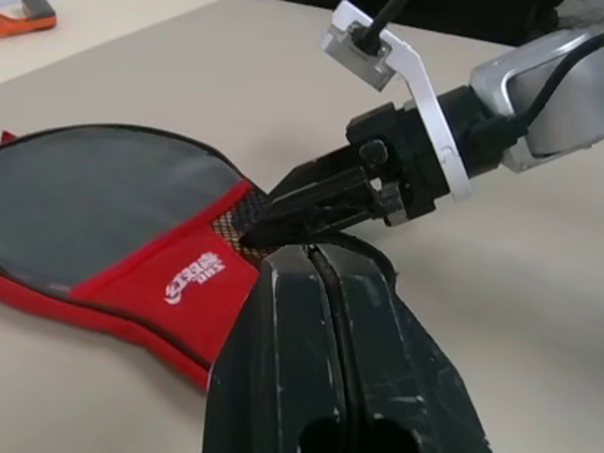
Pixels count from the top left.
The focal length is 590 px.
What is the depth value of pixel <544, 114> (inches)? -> 11.5 inches
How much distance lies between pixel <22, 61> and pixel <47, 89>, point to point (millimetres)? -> 85 millimetres
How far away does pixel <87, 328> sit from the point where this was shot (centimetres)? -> 27.5 centimetres
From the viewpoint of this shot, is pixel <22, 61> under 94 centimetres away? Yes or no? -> yes
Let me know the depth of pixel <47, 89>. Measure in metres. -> 0.509 metres
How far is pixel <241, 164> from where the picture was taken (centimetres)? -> 42.0 centimetres
